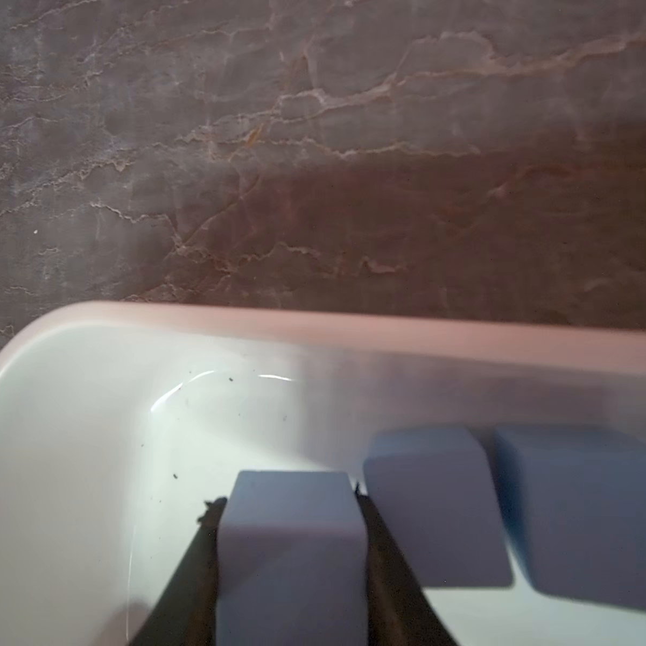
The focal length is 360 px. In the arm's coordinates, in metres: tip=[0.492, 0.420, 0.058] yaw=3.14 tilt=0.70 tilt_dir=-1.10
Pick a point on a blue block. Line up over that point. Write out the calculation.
Blue block: pixel (292, 550)
Going straight down, the gripper lands at: (286, 523)
Error right in the picture ~ 0.009 m
Error up in the picture ~ 0.004 m
Picture right, in the arm's axes = (cos(yaw), sin(yaw)) = (cos(3.14), sin(3.14)) = (-1.000, 0.002)
Picture up, in the arm's axes = (-sin(yaw), cos(yaw)) = (-0.002, -1.000)
Move = error right * picture right + error up * picture up = 0.009 * (-1.000, 0.002) + 0.004 * (-0.002, -1.000) = (-0.009, -0.004) m
New position = tip + move = (0.492, 0.420) + (-0.009, -0.004) = (0.483, 0.416) m
Length of the move = sqrt((-0.009)**2 + (-0.004)**2) = 0.010 m
Lined up already (within 0.02 m)? 0.010 < 0.02, so yes
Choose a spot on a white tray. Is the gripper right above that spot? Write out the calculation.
White tray: pixel (166, 321)
Going straight down, the gripper lands at: (286, 523)
Error right in the picture ~ -0.016 m
Error up in the picture ~ 0.047 m
Picture right, in the arm's axes = (cos(yaw), sin(yaw)) = (cos(3.14), sin(3.14)) = (-1.000, 0.002)
Picture up, in the arm's axes = (-sin(yaw), cos(yaw)) = (-0.002, -1.000)
Move = error right * picture right + error up * picture up = -0.016 * (-1.000, 0.002) + 0.047 * (-0.002, -1.000) = (0.016, -0.047) m
New position = tip + move = (0.492, 0.420) + (0.016, -0.047) = (0.508, 0.373) m
Length of the move = sqrt(0.016**2 + (-0.047)**2) = 0.050 m
Lined up (within 0.02 m)? 0.050 >= 0.02, so no
